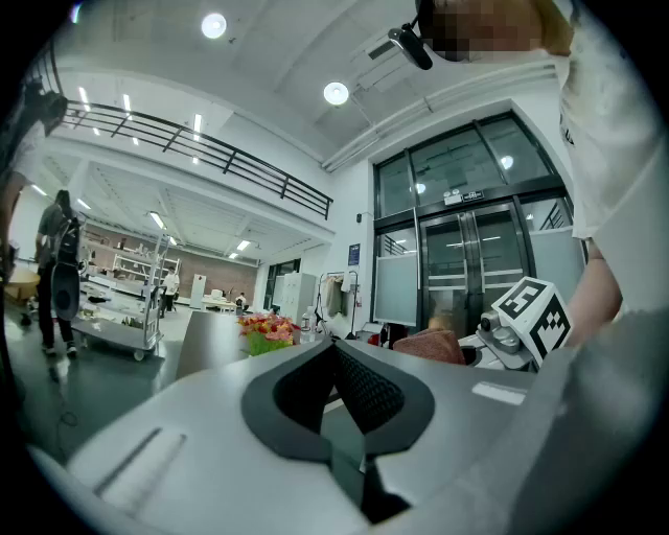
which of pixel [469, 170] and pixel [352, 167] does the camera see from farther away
That would be pixel [352, 167].
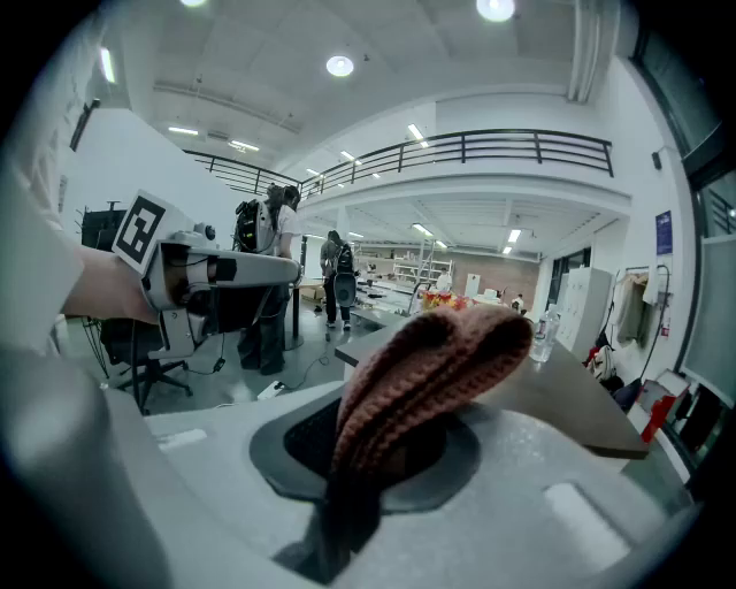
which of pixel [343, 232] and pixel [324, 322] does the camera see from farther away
That would be pixel [343, 232].
